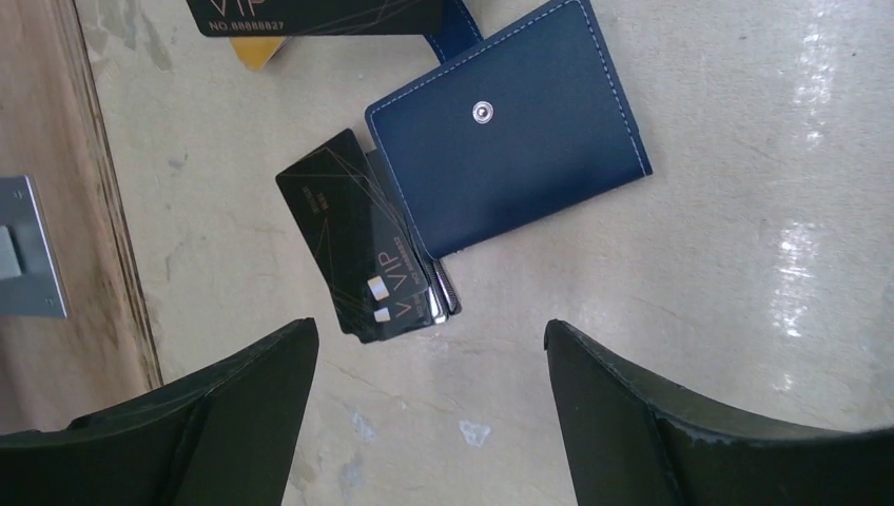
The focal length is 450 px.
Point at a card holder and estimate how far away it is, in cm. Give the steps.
Pixel: (507, 139)
Endpoints: (388, 173), (619, 80)
Size in pixels = sqrt((619 - 388)^2 + (173 - 80)^2) = 249 px
Real size: about 10.3 cm
Depth = focal length * real size / size in pixels = 450 * 10.3 / 249 = 18.6 cm
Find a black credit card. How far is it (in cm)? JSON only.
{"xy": [306, 23], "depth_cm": 16.0}
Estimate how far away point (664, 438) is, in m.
0.067
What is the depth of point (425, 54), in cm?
20.5
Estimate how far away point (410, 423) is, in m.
0.254
